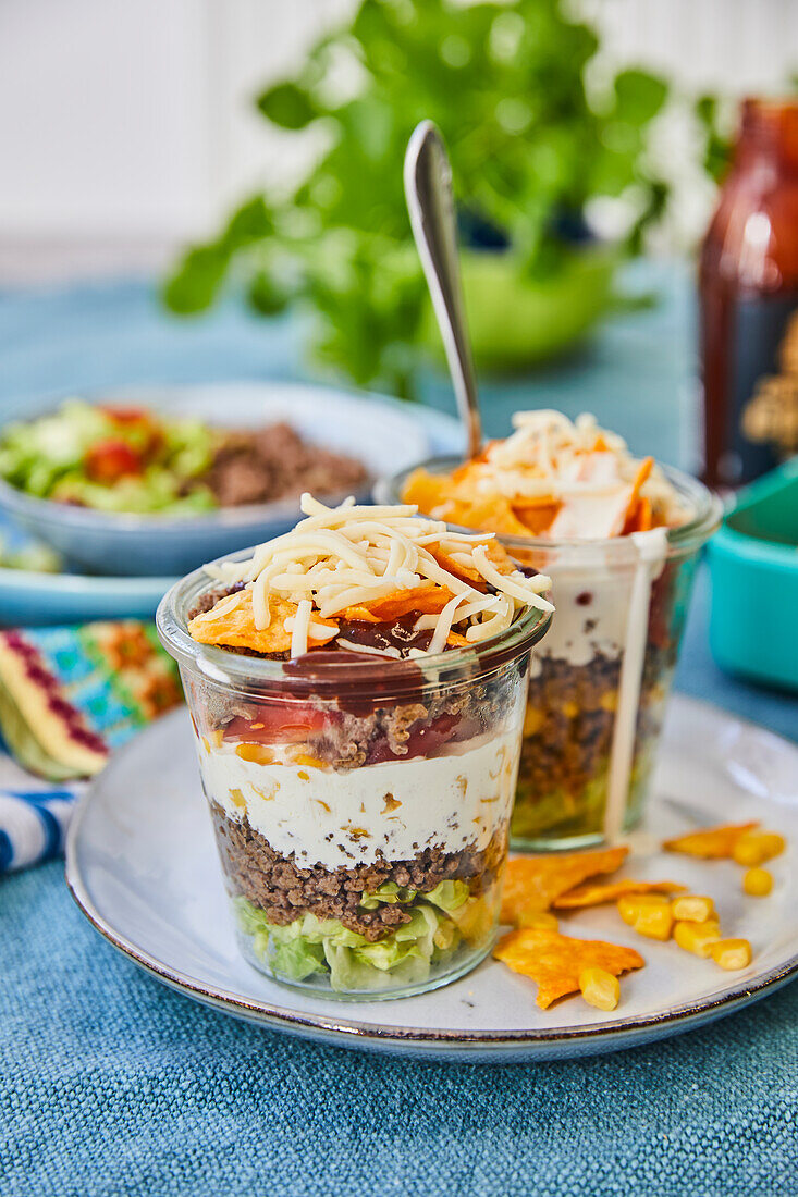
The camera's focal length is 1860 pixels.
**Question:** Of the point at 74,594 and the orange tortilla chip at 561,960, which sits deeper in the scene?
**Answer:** point at 74,594

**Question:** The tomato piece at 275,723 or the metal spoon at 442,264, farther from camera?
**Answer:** metal spoon

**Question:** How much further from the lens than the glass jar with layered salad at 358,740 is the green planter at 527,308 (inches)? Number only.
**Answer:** 21.5

